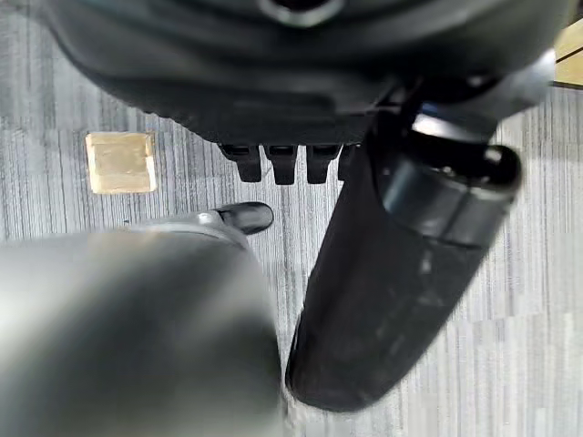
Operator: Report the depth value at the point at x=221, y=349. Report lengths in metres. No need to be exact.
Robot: Depth: 0.10 metres.
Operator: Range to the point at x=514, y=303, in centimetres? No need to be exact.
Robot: About 79 centimetres.
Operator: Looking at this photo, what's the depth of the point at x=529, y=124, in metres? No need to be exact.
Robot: It's about 0.79 metres away.
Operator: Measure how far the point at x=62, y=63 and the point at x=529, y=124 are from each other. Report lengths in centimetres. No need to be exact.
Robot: roughly 114 centimetres
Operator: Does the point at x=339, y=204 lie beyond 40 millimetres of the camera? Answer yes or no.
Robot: yes
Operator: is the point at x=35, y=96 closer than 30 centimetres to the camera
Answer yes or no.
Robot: no
